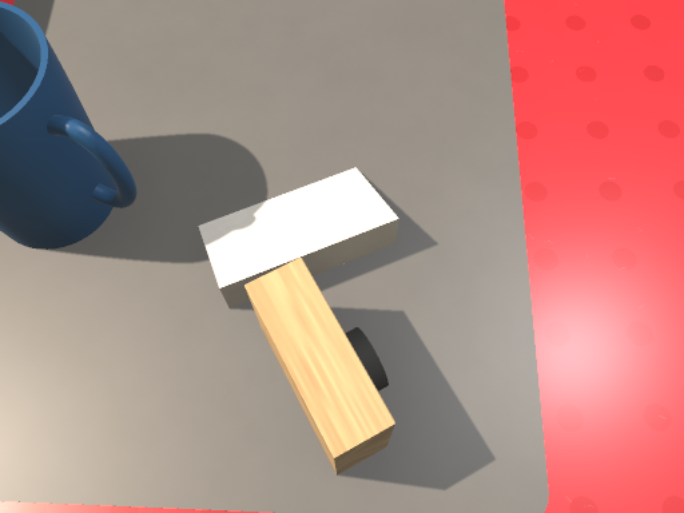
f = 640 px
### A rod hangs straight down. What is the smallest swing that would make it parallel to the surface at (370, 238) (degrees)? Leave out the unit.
0

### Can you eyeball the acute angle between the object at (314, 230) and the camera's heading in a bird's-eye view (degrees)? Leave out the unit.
68

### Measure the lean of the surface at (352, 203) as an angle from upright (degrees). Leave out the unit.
62

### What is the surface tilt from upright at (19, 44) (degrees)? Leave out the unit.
2

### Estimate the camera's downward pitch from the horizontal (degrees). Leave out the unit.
65

